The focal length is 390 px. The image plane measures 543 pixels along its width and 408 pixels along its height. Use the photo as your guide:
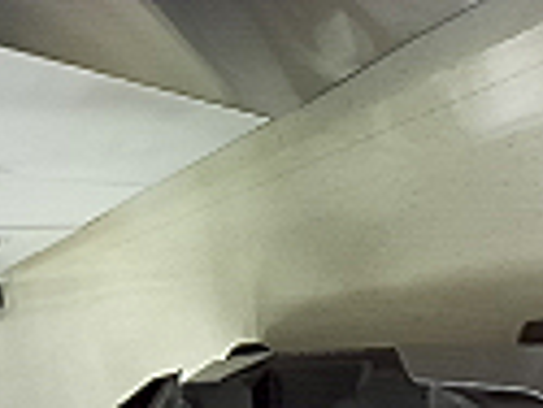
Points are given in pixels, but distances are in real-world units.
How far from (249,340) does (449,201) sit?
0.59m

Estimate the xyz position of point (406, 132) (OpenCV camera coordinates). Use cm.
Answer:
(25.4, -13.7, 76.7)

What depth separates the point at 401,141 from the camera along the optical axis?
0.77m

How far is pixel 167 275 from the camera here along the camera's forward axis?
125.5 cm

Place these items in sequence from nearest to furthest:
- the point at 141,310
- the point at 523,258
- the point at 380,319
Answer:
1. the point at 523,258
2. the point at 380,319
3. the point at 141,310

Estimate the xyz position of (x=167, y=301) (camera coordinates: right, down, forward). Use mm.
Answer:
(-339, 318, 1251)

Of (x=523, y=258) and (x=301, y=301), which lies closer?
(x=523, y=258)

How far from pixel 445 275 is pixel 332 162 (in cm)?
31.2

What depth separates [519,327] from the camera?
646 millimetres

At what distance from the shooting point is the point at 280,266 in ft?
3.10

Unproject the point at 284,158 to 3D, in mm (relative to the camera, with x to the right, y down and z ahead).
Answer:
(30, -109, 942)

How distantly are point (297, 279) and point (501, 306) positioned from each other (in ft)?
1.31

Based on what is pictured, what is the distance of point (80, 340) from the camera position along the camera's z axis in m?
1.67

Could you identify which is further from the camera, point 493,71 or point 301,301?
point 301,301

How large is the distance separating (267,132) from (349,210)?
294 millimetres

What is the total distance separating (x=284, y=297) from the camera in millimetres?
937

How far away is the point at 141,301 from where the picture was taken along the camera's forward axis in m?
1.35

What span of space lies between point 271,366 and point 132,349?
88.6 cm

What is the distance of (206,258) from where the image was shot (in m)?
1.13

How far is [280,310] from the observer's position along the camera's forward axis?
0.94m

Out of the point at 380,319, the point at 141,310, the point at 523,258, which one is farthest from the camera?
the point at 141,310

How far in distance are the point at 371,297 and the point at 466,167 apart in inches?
11.96

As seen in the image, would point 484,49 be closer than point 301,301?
Yes
